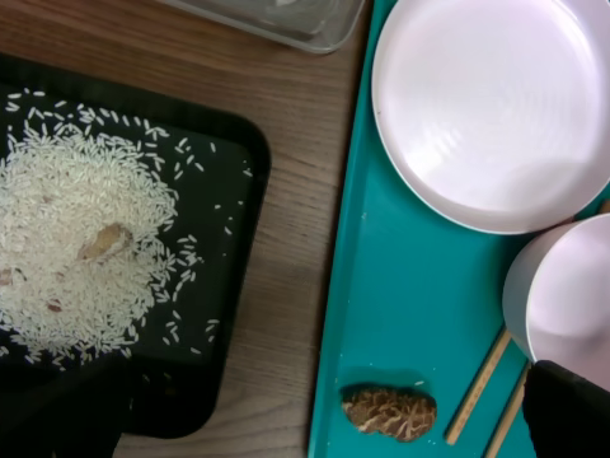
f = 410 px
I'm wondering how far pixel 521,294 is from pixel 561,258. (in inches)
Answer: They're about 2.2 inches apart.
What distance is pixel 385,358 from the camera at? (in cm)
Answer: 28.1 centimeters.
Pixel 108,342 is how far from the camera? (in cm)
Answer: Maybe 26.5 centimeters.
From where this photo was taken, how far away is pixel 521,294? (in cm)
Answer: The depth is 25.2 centimeters.
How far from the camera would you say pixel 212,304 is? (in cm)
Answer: About 27.1 centimeters.
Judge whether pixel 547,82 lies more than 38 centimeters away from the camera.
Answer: no
